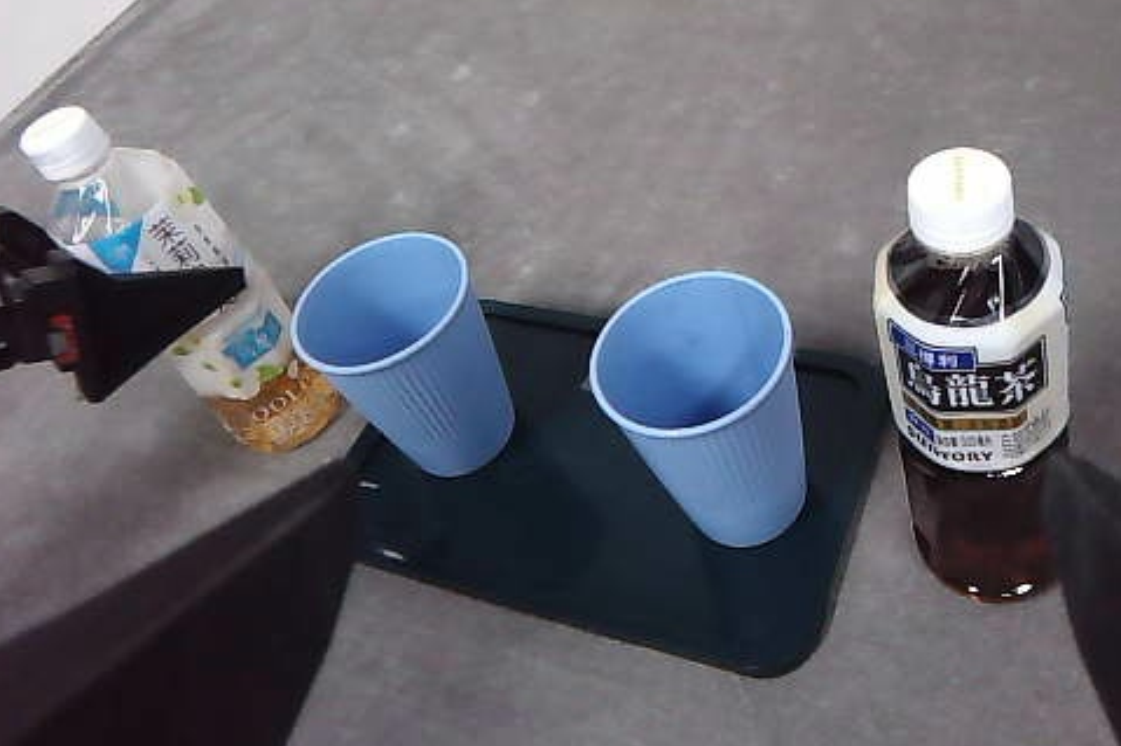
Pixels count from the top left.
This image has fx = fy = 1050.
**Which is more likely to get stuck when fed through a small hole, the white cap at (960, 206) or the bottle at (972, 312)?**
the bottle

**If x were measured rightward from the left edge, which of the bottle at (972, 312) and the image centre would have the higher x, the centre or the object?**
the object

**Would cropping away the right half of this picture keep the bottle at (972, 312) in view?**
no

